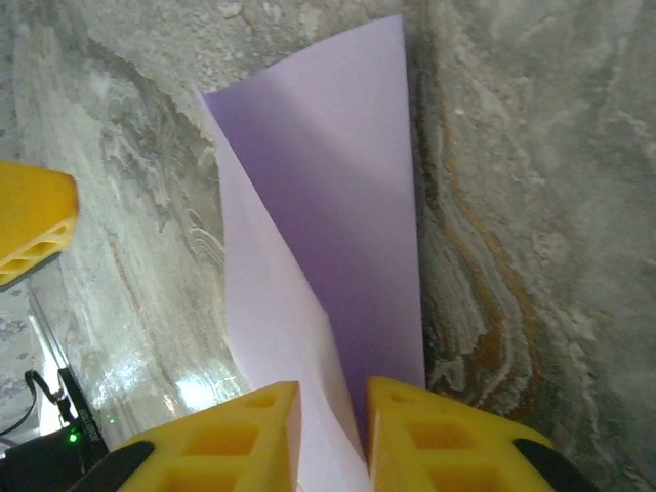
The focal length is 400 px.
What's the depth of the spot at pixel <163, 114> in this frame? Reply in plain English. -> Along the camera's viewing axis, the spot at pixel <163, 114> is 188 mm out.
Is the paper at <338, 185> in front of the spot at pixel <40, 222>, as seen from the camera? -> yes
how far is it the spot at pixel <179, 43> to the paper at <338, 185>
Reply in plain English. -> The vector from the spot at pixel <179, 43> to the paper at <338, 185> has a length of 114 mm.
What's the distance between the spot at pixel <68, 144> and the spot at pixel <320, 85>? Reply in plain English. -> Measured point to point, the spot at pixel <68, 144> and the spot at pixel <320, 85> are 300 mm apart.
